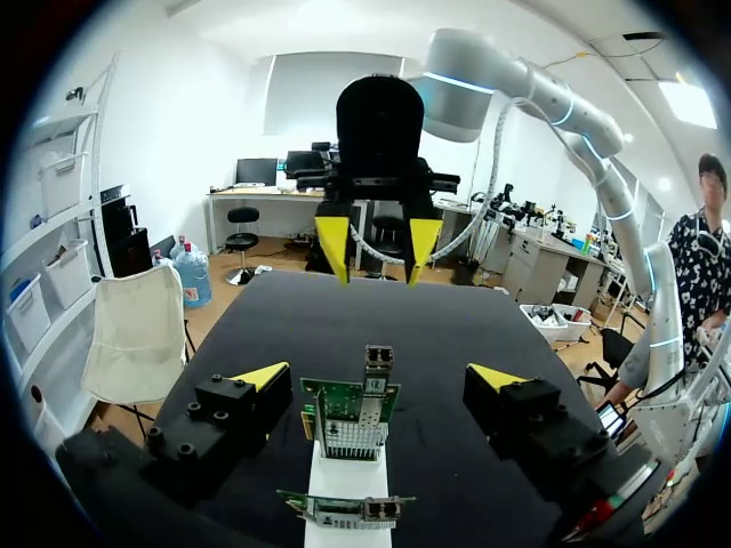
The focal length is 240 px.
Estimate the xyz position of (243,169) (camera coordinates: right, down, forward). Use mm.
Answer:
(-1724, -1428, 2543)

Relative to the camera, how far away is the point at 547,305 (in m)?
1.727

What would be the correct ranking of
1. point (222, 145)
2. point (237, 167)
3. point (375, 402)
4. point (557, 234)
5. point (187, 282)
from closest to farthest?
point (375, 402) → point (187, 282) → point (222, 145) → point (557, 234) → point (237, 167)

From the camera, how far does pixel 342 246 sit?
0.163 m

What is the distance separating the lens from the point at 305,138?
8.109 feet

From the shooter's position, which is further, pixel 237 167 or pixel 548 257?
pixel 237 167

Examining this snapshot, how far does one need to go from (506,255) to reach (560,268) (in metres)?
0.618

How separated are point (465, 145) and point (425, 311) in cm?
282.3

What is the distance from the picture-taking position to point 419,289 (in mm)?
589

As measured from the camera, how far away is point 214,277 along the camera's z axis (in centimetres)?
194.1

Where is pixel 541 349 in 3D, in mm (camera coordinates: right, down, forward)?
(351, 150, 407)

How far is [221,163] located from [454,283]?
117.42 inches

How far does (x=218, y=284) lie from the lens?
1.852 meters

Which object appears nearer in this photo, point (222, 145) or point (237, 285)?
point (237, 285)

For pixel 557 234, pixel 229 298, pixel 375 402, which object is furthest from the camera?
pixel 557 234

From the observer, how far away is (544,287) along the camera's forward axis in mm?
1663

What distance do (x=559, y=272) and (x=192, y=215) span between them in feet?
11.531

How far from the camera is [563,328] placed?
1475 mm

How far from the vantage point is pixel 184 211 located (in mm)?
1749

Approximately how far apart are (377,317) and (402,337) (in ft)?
0.228

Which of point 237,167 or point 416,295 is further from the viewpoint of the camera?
point 237,167

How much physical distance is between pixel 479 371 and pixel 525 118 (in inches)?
137.53

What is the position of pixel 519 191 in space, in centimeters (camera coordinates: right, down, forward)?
(184.3, -114.2, 256.7)
